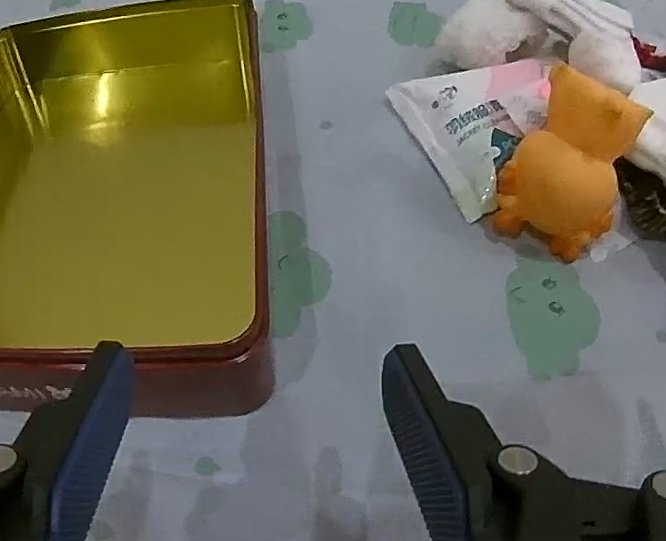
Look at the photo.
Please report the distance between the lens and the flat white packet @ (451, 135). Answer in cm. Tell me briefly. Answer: The flat white packet @ (451, 135) is at a depth of 24.8cm.
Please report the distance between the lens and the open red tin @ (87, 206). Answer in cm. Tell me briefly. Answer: The open red tin @ (87, 206) is at a depth of 24.0cm.
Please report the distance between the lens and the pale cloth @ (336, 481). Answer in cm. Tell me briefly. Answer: The pale cloth @ (336, 481) is at a depth of 16.6cm.
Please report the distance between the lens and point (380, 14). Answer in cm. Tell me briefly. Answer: Point (380, 14) is at a depth of 34.0cm.
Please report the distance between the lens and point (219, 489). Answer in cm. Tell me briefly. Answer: Point (219, 489) is at a depth of 16.2cm.
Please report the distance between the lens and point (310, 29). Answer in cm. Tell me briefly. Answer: Point (310, 29) is at a depth of 32.8cm.
